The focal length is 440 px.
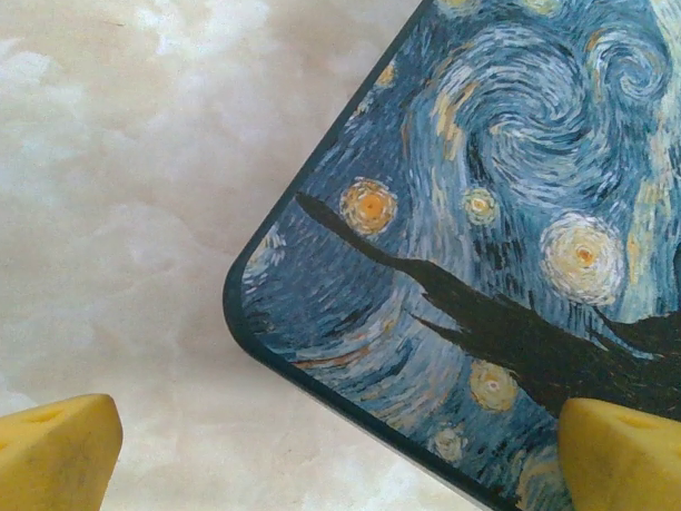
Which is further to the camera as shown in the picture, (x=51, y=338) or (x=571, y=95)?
(x=51, y=338)

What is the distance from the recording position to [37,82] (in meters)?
0.17

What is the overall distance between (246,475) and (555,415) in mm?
102

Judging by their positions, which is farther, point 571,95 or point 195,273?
point 195,273

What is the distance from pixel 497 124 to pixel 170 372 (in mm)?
129

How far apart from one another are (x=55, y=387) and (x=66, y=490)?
0.258 ft

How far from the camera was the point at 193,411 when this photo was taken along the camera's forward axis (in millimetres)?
148

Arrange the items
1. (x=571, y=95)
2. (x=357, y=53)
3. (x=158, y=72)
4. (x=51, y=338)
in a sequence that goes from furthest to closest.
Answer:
(x=357, y=53), (x=158, y=72), (x=51, y=338), (x=571, y=95)

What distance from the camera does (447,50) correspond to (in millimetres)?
120

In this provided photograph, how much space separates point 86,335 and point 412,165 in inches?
4.80

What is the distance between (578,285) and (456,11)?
83 mm

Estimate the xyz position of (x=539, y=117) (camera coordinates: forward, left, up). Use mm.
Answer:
(117, -53, 37)

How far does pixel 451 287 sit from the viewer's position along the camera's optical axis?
3.92 inches

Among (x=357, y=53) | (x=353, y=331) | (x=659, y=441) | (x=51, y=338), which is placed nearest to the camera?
(x=659, y=441)

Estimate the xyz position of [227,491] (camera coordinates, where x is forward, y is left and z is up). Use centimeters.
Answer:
(14.4, 3.8, -7.9)

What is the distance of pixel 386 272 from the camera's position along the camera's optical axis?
0.326 ft

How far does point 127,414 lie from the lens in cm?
14.3

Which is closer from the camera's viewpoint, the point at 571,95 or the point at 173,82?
the point at 571,95

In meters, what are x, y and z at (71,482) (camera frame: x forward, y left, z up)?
(0.078, 0.049, -0.042)

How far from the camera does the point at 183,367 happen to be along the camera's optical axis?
151 mm

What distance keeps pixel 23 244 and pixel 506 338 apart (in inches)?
6.24

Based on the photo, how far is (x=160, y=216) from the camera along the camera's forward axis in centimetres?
16.2

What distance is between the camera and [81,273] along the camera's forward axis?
151 millimetres
